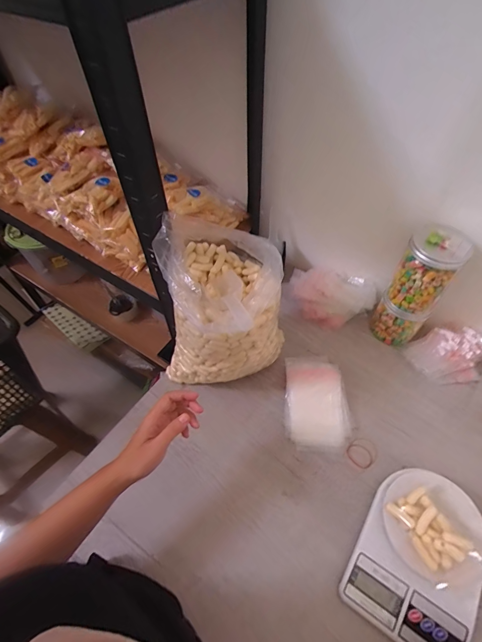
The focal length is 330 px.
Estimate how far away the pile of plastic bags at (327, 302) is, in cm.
72.9
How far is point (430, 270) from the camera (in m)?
0.53
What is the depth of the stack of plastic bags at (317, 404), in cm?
60.4
